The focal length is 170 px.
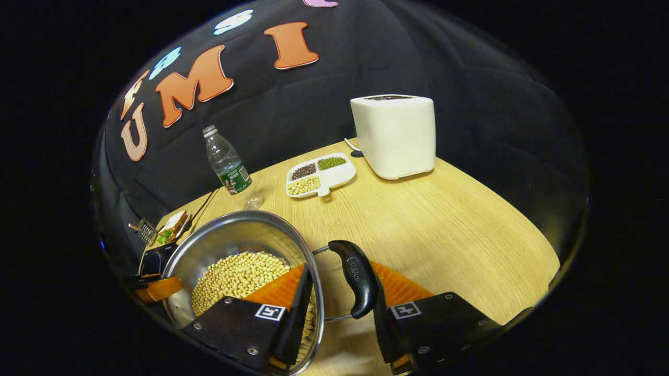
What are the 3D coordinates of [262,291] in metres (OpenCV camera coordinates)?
(-0.049, 0.075, 0.085)

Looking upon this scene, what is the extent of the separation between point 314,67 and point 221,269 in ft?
2.335

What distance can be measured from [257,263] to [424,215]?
24.6cm

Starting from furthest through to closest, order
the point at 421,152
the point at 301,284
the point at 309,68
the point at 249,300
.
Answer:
1. the point at 309,68
2. the point at 421,152
3. the point at 301,284
4. the point at 249,300

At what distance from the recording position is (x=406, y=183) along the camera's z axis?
0.281m

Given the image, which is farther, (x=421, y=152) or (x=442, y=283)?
(x=421, y=152)

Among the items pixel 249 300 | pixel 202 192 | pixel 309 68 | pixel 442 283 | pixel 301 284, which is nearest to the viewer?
pixel 249 300

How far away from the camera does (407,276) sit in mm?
148

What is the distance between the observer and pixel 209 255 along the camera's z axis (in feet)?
0.649

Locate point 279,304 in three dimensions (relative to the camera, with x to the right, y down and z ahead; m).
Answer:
(-0.033, 0.075, 0.073)

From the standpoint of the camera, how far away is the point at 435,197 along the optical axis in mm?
234

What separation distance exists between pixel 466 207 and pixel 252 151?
674mm

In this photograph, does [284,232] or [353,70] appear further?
[353,70]

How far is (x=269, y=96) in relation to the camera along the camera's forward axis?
0.476 metres

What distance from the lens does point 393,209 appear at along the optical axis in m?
0.241

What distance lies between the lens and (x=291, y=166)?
493mm

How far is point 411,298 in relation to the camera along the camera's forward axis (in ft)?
0.239

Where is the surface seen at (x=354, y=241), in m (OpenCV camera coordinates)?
(0.024, 0.075, 0.214)

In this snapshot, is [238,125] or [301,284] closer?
[301,284]

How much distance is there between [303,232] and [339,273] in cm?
10.3

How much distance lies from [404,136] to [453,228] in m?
0.171

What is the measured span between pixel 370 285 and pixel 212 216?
47.9 cm

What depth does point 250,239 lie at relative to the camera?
0.678 ft
